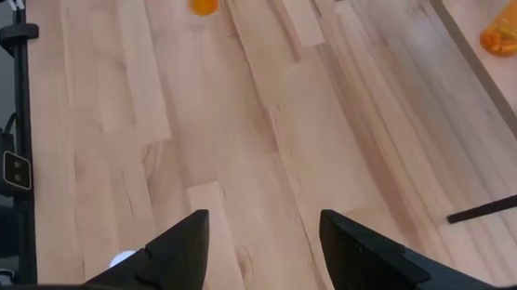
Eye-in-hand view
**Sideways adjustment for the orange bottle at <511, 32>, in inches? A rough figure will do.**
right: 10 in

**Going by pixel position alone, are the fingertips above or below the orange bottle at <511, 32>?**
below

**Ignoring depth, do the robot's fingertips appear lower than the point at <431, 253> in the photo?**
no

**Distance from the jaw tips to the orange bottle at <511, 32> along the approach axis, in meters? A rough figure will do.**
0.21 m

